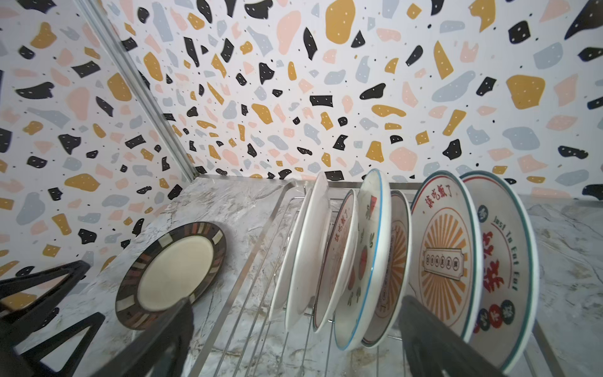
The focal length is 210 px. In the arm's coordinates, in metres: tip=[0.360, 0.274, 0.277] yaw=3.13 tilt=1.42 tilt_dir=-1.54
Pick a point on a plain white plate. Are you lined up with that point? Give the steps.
Plain white plate: at (315, 228)
Spot straight below the gripper: below the image
Gap right in the image ≈ 0.005 m
Gap up in the image ≈ 0.111 m
Image right, in the arm's axes = (cos(yaw), sin(yaw)) = (cos(3.13), sin(3.13)) = (-1.000, 0.012)
Image up, in the arm's axes = (-sin(yaw), cos(yaw)) = (-0.012, -1.000)
Move = gap right · image right + gap up · image up = 0.005 · (-1.000, 0.012) + 0.111 · (-0.012, -1.000) = (-0.006, -0.111) m
Goal = tip + move = (0.360, 0.274) + (-0.006, -0.111) = (0.354, 0.163) m
Distance to move = √((-0.006)² + (-0.111)²) = 0.111 m
Lined up (within 0.02 m)? 0.111 ≥ 0.02, so no
